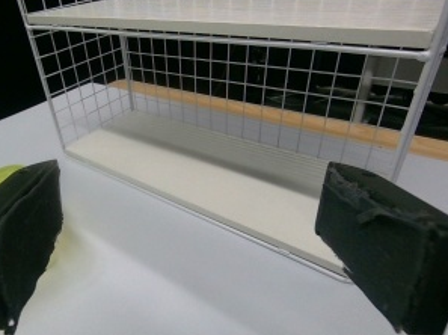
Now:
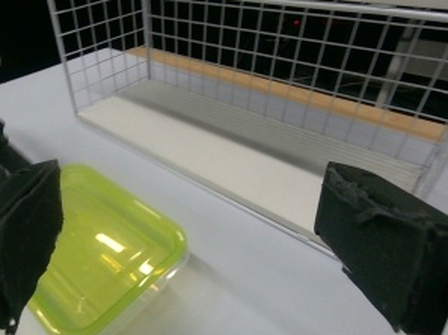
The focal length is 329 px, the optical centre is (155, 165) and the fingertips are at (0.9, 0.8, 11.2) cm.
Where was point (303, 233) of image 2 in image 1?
[286, 248]
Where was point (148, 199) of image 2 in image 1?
[136, 227]
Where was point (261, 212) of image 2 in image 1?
[245, 230]
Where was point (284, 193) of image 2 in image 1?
[265, 211]
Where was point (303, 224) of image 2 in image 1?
[285, 239]
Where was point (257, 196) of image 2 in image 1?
[239, 216]
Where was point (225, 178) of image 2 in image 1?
[208, 201]
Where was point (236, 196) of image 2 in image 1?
[218, 217]
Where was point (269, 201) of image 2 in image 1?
[251, 219]
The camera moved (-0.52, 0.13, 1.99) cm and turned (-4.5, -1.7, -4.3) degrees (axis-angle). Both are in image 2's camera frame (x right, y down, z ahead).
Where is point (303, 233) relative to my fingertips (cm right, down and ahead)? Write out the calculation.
Same point in image 1: (286, 248)
Lens distortion: small, but the shift is too small to rely on once the turn is undone
Estimated depth: about 28.2 cm
Right of the camera = (x - centre x) * depth / focal length = (303 - 155) * 28.2 / 329 = 12.7 cm
Down from the camera = (y - centre y) * depth / focal length = (233 - 165) * 28.2 / 329 = 5.8 cm
Offset = (right, down, depth) - fingertips = (12.7, 5.8, 28.2) - (0.9, 0.8, 11.2) = (11.8, 5.0, 17.0) cm
Would closing now pinch that exact spot? no
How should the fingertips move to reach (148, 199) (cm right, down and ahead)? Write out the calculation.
Same point in image 1: (136, 227)
Lens distortion: small
With the camera's turn undone = (136, 227) rotated by (4.5, 1.7, 4.3) degrees = (142, 199)
Disparity in x = 142 - 148 = -6 px, too small to triangulate
Estimated depth: about 33.8 cm
Right of the camera = (x - centre x) * depth / focal length = (148 - 155) * 33.8 / 329 = -0.7 cm
Down from the camera = (y - centre y) * depth / focal length = (199 - 165) * 33.8 / 329 = 3.5 cm
Offset = (right, down, depth) - fingertips = (-0.7, 3.5, 33.8) - (0.9, 0.8, 11.2) = (-1.6, 2.7, 22.6) cm
Would closing now pinch that exact spot? no
